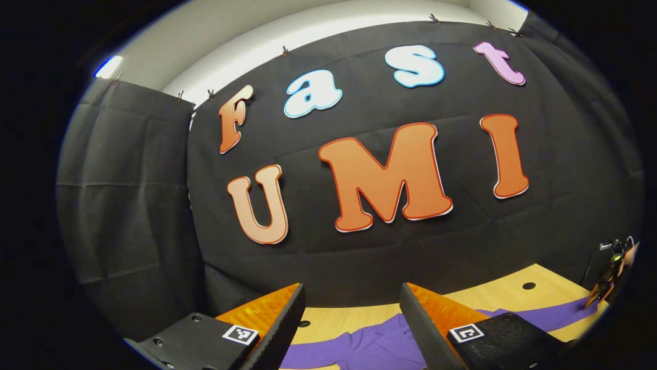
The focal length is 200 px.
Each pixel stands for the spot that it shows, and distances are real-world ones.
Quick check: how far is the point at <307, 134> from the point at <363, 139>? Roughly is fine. approx 22 centimeters
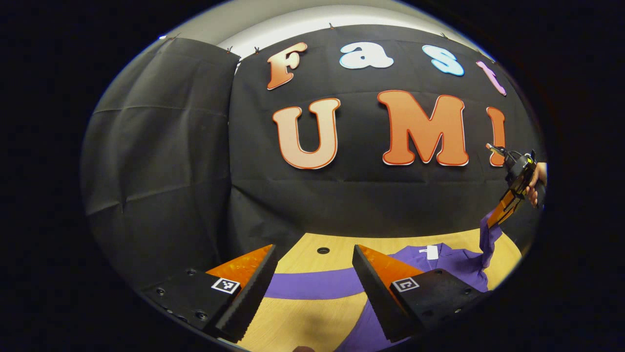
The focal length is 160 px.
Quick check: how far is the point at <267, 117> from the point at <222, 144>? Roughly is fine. approx 36 centimeters
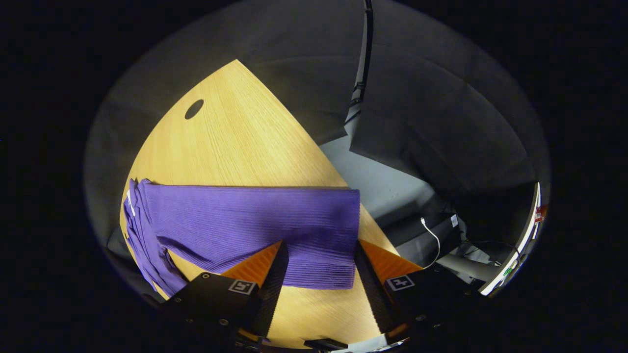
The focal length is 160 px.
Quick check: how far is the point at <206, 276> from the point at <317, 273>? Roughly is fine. approx 11 centimeters
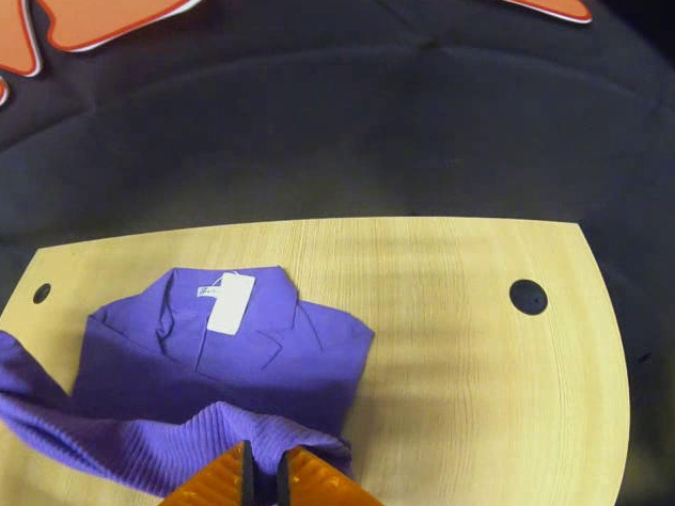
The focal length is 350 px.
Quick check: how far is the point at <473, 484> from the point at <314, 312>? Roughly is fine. approx 30 centimeters
